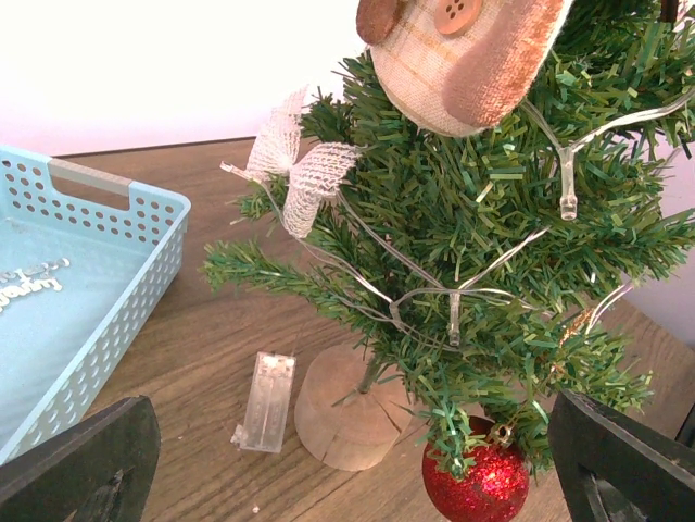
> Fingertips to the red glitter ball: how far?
Approx. 119mm
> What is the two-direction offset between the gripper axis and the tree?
Right by 40mm, up by 22mm
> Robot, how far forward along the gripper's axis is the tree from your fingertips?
Approx. 95mm
